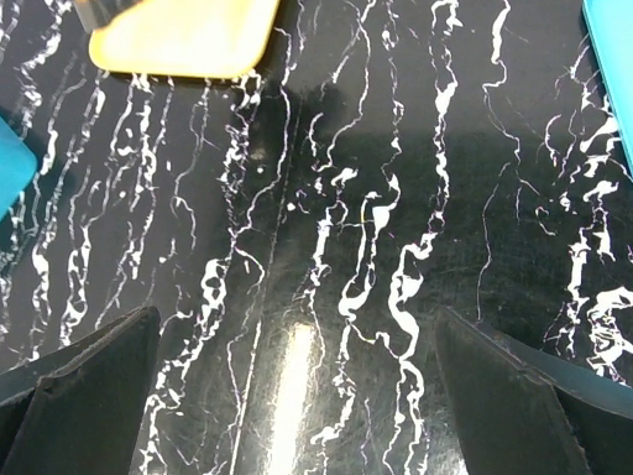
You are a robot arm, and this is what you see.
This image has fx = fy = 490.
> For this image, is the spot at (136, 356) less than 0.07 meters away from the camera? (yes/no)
No.
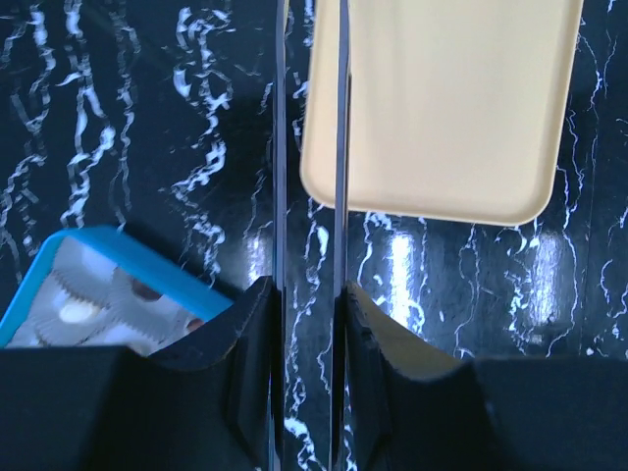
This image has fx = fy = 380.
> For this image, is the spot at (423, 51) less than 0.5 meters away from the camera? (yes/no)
Yes.
